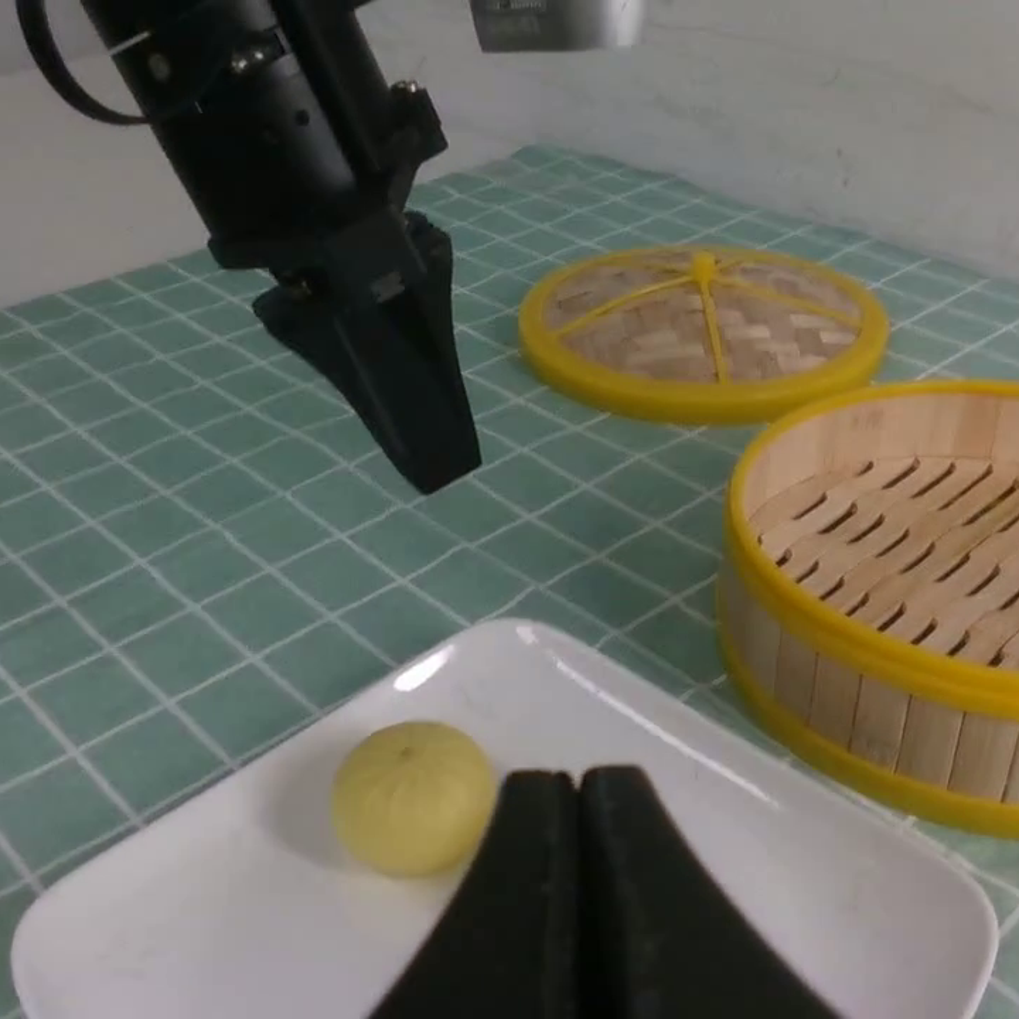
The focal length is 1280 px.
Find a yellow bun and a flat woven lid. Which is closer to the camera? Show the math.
Yellow bun: at (413, 794), depth ≈ 42.1 cm
Flat woven lid: at (704, 327), depth ≈ 77.9 cm
Depths: 42.1 < 77.9
Closer: yellow bun
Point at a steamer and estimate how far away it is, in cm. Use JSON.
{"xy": [1004, 694], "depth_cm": 42.7}
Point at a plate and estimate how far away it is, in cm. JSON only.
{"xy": [227, 907], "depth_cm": 43.8}
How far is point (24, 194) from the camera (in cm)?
109.3
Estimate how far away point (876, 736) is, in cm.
45.8
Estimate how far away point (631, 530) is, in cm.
64.4
